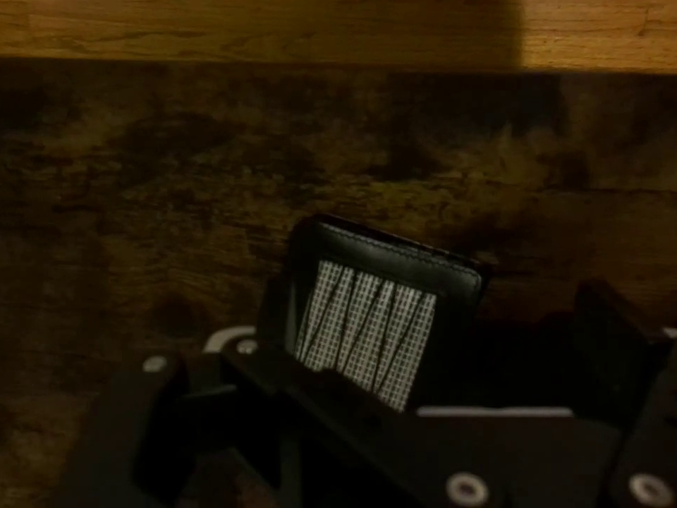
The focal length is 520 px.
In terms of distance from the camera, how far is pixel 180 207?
0.260m

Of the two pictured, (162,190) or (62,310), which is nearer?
(162,190)

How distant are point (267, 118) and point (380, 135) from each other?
0.176ft

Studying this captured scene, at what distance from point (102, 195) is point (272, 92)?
0.103 m

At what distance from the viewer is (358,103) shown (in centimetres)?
23.6

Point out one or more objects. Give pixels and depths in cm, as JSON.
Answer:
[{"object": "wood floor", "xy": [307, 28], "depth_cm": 23.2}]

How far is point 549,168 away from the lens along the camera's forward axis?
235mm

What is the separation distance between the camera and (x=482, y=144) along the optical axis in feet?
0.772

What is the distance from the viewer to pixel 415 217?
0.814 feet

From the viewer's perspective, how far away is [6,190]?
26.8 cm

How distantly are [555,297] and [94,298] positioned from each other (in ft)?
0.785

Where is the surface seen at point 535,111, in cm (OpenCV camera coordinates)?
(8.7, -6.3, 22.9)

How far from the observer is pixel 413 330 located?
0.243m

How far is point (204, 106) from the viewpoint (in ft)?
0.804

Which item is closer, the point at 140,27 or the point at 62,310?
the point at 140,27

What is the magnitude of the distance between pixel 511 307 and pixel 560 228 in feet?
0.145

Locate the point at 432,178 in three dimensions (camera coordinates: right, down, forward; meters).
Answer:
(0.044, -0.035, 0.242)
